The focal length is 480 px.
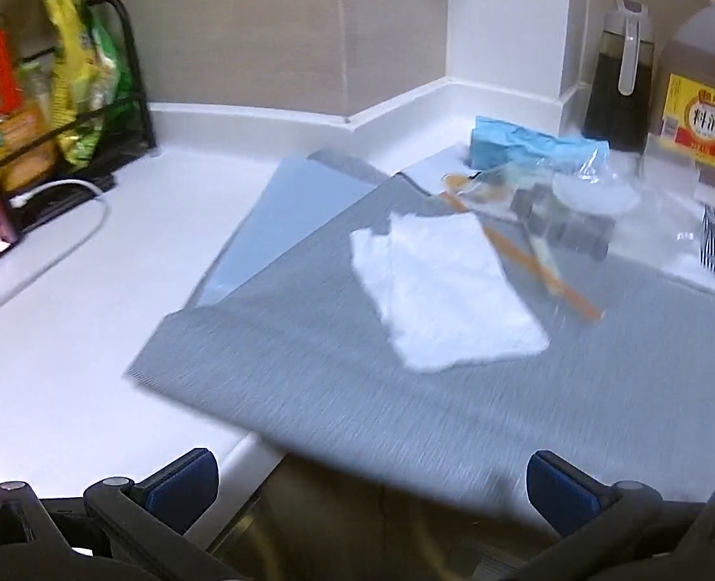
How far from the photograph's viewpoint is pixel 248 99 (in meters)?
0.47

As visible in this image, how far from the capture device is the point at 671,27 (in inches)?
16.97

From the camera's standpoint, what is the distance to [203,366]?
238 millimetres

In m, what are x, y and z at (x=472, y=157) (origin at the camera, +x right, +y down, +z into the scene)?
(0.111, -0.132, 0.447)

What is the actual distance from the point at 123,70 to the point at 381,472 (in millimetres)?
539

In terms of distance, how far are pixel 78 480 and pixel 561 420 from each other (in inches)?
9.95

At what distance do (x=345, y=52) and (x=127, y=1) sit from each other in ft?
1.04

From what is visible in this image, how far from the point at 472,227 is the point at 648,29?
39.1 cm

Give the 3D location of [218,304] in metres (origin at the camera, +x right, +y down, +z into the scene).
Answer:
(-0.084, 0.008, 0.280)

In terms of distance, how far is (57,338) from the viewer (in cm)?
30.0

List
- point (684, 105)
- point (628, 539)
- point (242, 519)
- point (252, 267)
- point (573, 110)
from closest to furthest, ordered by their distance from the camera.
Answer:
point (628, 539) → point (242, 519) → point (252, 267) → point (684, 105) → point (573, 110)

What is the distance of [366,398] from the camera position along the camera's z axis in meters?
0.22

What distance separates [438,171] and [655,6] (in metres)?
0.38

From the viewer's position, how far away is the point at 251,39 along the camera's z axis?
1.391 ft

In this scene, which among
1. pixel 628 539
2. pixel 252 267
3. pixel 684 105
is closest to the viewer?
pixel 628 539

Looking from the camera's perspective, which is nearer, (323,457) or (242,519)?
(323,457)

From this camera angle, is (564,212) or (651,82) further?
(651,82)

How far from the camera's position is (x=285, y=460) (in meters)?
0.26

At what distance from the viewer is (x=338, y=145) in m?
0.44

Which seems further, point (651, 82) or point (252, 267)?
point (651, 82)

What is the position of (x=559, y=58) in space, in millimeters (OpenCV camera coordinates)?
(230, -277, 476)

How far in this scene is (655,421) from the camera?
0.21 meters

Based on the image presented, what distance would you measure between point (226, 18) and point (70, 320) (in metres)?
0.33
